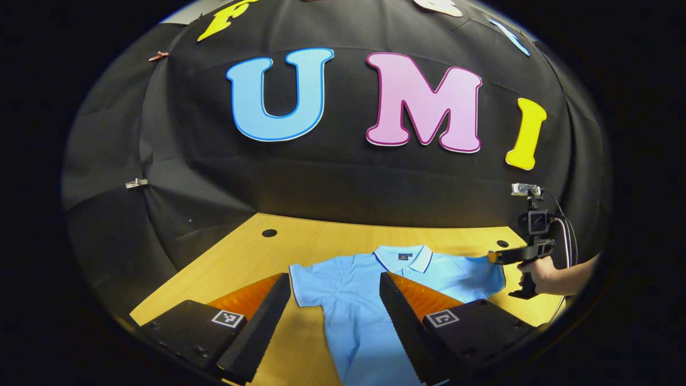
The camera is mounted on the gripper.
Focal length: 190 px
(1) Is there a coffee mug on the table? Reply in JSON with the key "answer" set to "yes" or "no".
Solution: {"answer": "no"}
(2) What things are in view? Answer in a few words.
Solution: Polo shirt, wooden table, black cloth, colourful letters, grippers, a person's hand
(3) Which is farther away in this picture, the spot at pixel column 409, row 167 or the spot at pixel column 413, row 279?
Solution: spot at pixel column 409, row 167
(4) Which object lies further away from the lens, the shirt located at column 365, row 304 or the table located at column 238, row 258?
Solution: table
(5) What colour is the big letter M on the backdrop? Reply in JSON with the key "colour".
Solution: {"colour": "pink"}
(6) distance camera the spot at pixel column 182, row 173
In inches, please. Leave out the unit.
Solution: 19.4
